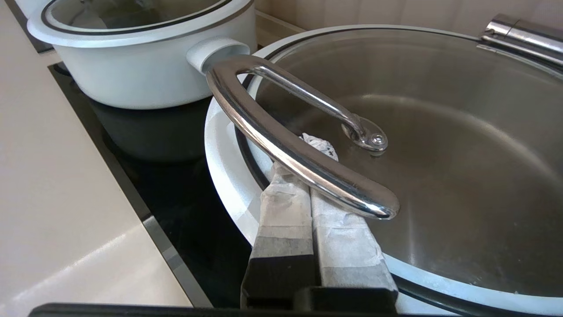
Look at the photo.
The spot at 124,244 is at a depth of 0.273 metres.
Between the spot at 175,53 and the spot at 422,42, the more distant from the lens is the spot at 175,53.
The straight-line distance between the spot at 94,218 and the spot at 525,12 is 0.516 metres.
Along the camera's viewing axis, the spot at 525,12 is 0.306 metres out.
